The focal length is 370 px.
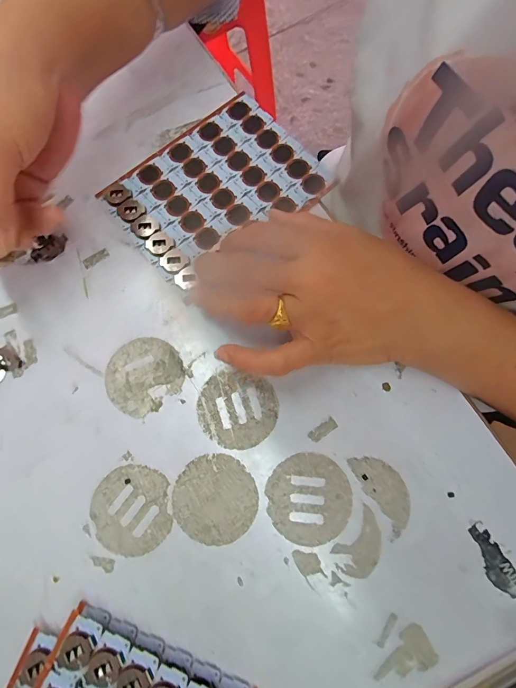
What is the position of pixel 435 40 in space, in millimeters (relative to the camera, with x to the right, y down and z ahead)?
(87, -149, 180)

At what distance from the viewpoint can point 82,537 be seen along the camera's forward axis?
0.766 ft

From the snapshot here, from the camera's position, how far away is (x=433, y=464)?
23.7 cm

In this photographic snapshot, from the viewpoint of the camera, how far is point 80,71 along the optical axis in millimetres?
222

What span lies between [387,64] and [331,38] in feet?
4.53

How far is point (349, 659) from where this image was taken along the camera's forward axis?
0.702 ft

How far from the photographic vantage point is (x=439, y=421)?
244 mm

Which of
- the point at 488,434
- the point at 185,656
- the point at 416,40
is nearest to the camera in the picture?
the point at 416,40

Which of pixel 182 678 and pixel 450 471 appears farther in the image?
pixel 450 471

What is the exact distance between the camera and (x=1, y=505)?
9.44 inches

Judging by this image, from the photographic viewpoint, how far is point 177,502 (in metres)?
0.24

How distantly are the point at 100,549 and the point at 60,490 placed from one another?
4.6cm

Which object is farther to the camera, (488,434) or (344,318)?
(488,434)

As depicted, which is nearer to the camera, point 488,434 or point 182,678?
point 182,678

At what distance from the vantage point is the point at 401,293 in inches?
8.24

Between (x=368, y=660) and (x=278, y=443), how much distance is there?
0.13 m

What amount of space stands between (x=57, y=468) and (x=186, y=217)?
19.9cm

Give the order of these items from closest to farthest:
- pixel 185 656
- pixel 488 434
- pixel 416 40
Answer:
pixel 416 40 → pixel 185 656 → pixel 488 434

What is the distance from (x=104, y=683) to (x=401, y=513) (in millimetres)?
193

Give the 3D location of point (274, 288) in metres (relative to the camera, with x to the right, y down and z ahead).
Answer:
(0.010, -0.033, 0.218)

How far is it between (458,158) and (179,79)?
244 mm

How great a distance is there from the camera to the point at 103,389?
253 millimetres

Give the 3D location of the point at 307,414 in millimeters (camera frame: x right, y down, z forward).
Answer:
(34, 48, 247)
